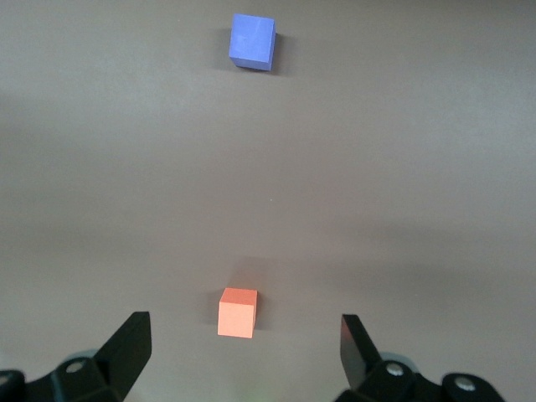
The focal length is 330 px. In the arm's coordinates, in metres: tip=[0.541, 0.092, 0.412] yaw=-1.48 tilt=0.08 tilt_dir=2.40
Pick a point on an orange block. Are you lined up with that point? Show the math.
Orange block: pixel (237, 311)
Spot straight below the gripper: (275, 196)
Offset right in the picture ≈ -0.065 m
Offset up in the picture ≈ -0.194 m
Picture right, in the arm's axes = (cos(yaw), sin(yaw)) = (cos(-1.48), sin(-1.48)) = (0.091, -0.996)
Picture up, in the arm's axes = (-sin(yaw), cos(yaw)) = (0.996, 0.091)
Move = offset right × picture right + offset up × picture up = -0.065 × (0.091, -0.996) + (-0.194) × (0.996, 0.091) = (-0.199, 0.047) m
New position = tip + move = (0.541, 0.092) + (-0.199, 0.047) = (0.342, 0.139) m
Length of the move = √((-0.199)² + 0.047²) = 0.204 m
Lined up (within 0.02 m)? 0.204 ≥ 0.02, so no
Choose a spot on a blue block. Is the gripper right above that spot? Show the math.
Blue block: pixel (252, 33)
Spot straight below the gripper: (275, 196)
Offset right in the picture ≈ -0.027 m
Offset up in the picture ≈ 0.250 m
Picture right, in the arm's axes = (cos(yaw), sin(yaw)) = (cos(-1.48), sin(-1.48)) = (0.091, -0.996)
Picture up, in the arm's axes = (-sin(yaw), cos(yaw)) = (0.996, 0.091)
Move = offset right × picture right + offset up × picture up = -0.027 × (0.091, -0.996) + 0.250 × (0.996, 0.091) = (0.247, 0.050) m
New position = tip + move = (0.541, 0.092) + (0.247, 0.050) = (0.788, 0.142) m
Length of the move = √(0.247² + 0.050²) = 0.252 m
Lined up (within 0.02 m)? 0.252 ≥ 0.02, so no
